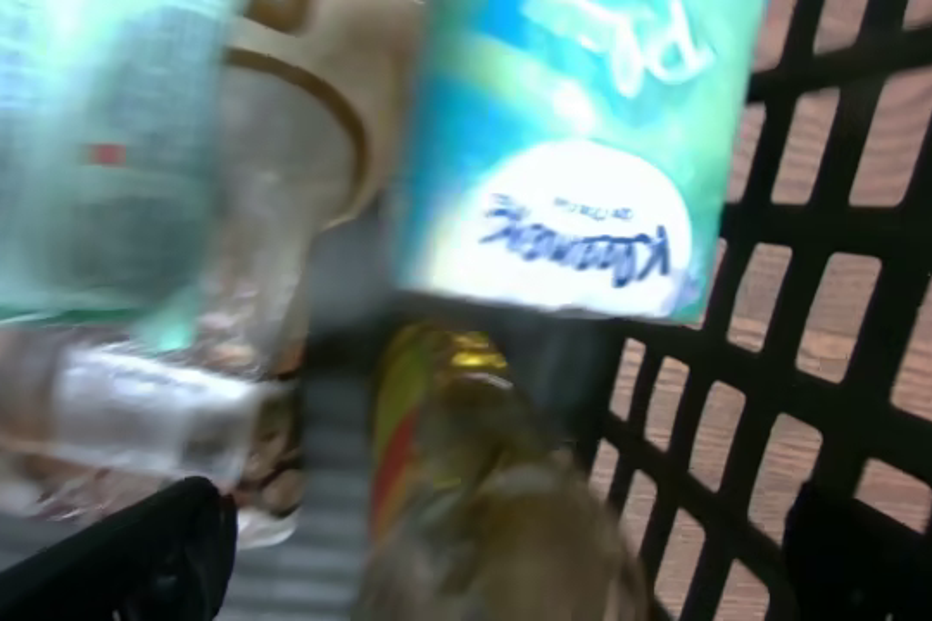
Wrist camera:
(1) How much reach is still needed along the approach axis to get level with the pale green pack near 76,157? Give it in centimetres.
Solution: 5.3 cm
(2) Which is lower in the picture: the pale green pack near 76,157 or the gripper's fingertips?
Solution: the gripper's fingertips
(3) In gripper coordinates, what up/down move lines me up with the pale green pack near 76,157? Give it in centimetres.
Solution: up: 4.9 cm
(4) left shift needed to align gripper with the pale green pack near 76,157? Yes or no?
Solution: yes
